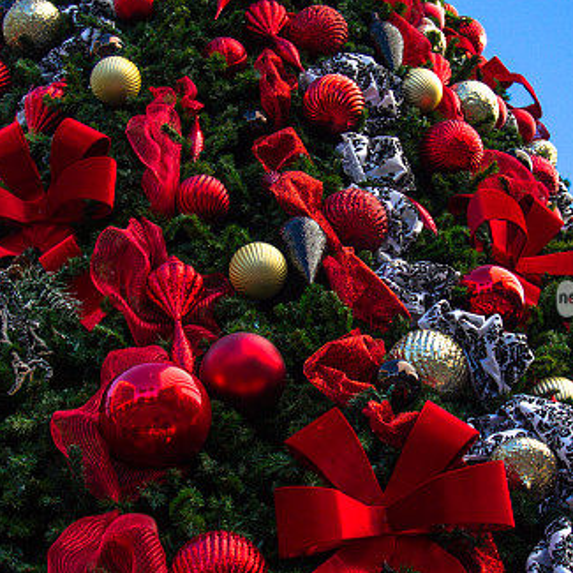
### With the gripper opened to 10 cm, will the shiny red bauble at column 156, row 415 fit between the fingers? Return JSON.
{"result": false}

